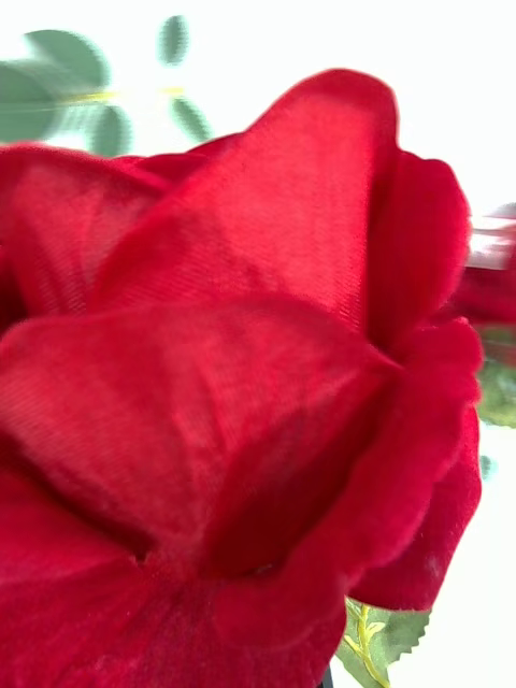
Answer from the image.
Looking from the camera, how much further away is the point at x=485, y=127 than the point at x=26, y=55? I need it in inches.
About 3.3 inches.
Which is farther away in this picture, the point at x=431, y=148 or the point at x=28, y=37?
The point at x=431, y=148, it's more distant.
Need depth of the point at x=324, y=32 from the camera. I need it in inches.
It's roughly 10.9 inches from the lens.
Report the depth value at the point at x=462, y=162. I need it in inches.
Depth: 12.4 inches.
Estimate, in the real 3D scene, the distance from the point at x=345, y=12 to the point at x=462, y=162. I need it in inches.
That's roughly 5.2 inches.
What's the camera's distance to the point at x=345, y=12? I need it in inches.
The point at x=345, y=12 sits about 11.0 inches away.
